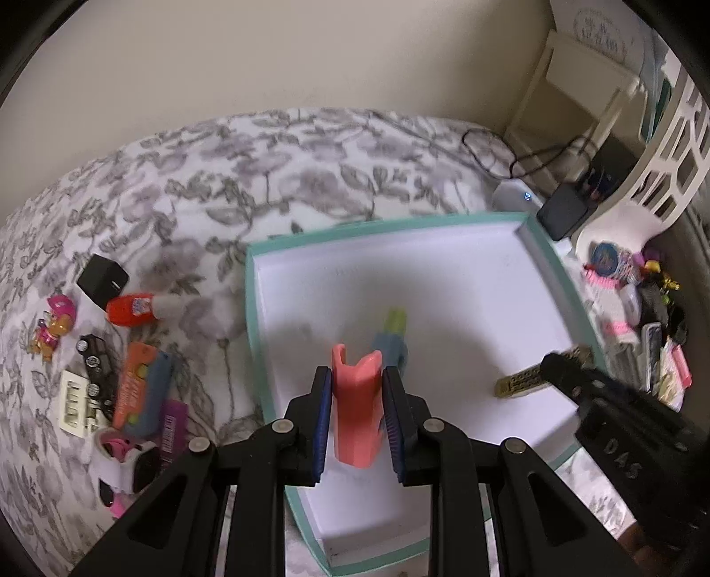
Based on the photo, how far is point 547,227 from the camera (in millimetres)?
240

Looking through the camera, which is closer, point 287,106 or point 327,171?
point 327,171

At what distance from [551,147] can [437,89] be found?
13.70 inches

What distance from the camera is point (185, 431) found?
0.494 feet

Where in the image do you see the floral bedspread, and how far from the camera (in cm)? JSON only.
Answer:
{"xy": [266, 177], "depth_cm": 26.4}

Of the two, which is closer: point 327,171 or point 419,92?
point 327,171

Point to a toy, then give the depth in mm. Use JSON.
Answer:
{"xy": [355, 412], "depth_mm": 120}

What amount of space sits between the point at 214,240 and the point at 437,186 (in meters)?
0.247

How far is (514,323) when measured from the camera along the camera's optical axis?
0.714ft

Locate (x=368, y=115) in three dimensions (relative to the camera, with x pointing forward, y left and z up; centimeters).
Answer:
(35.5, -2.2, 30.0)

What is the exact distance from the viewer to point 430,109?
0.402m

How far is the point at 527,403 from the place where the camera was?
0.609 feet

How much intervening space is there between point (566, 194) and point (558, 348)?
6.21 inches

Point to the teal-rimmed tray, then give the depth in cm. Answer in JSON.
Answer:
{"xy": [251, 311], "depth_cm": 17.1}

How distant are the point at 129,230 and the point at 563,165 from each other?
875 mm

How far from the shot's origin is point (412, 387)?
7.25 inches

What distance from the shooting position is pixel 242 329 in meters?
0.192

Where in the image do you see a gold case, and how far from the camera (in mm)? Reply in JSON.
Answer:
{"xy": [526, 381], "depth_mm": 155}

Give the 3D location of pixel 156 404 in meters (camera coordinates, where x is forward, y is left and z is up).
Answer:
(0.145, 0.138, -0.070)

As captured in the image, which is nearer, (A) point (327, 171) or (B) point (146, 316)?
(B) point (146, 316)

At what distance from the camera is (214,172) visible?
0.263 m
